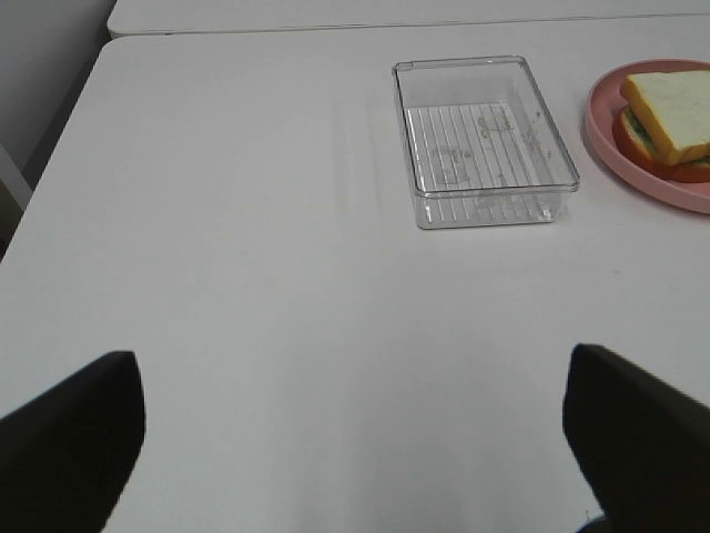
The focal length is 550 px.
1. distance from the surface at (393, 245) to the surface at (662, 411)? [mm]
approx. 373 mm
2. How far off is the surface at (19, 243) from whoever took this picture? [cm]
approx. 46.5 cm
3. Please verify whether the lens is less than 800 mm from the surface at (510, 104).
yes
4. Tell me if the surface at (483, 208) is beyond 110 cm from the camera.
no
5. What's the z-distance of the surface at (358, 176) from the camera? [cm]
approx. 51.8 cm
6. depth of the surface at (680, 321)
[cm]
approx. 41.0 cm
